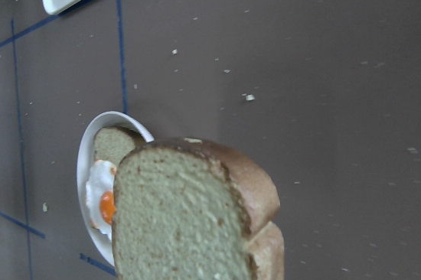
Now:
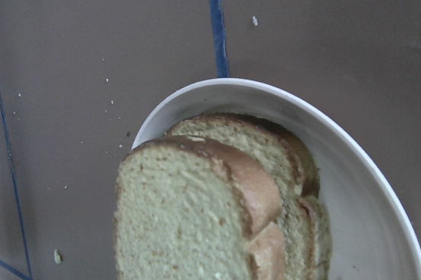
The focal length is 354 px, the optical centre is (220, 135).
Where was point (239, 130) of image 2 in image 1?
[120, 134]
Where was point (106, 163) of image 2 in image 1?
[75, 148]
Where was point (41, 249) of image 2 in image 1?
[36, 204]
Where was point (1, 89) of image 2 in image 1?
[19, 98]
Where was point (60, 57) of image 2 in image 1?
[55, 85]
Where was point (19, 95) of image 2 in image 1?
[30, 103]
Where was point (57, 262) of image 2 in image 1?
[45, 210]
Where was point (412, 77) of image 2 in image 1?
[178, 118]
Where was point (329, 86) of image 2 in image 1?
[157, 118]
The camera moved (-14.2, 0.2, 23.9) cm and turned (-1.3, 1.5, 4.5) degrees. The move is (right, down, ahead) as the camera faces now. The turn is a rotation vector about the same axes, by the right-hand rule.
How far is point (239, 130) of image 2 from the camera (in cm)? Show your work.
In image 1: (120, 134)
Lens distortion: small
Corrected for the turn = (120, 134) rotated by (1.3, -1.5, -4.5) degrees = (110, 134)
Disparity in x = 110 - 239 = -129 px
Pixels from centre = 110 - 220 = -110 px
Depth = (focal length · move right - pixels from centre · move ahead) / disparity = (354 · (-14.2) - (-110) · 23.9) / (-129) = (-5026.8 - (-2629)) / (-129) = -2397.8 / (-129) = 18.6 cm
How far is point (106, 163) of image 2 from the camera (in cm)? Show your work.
In image 1: (75, 148)
Lens distortion: small
Corrected for the turn = (75, 148) rotated by (1.3, -1.5, -4.5) degrees = (65, 152)
Disparity in x = 65 - 106 = -41 px
Pixels from centre = 65 - 220 = -155 px
Depth = (focal length · move right - pixels from centre · move ahead) / disparity = (354 · (-14.2) - (-155) · 23.9) / (-41) = (-5026.8 - (-3704.5)) / (-41) = -1322.3 / (-41) = 32.3 cm
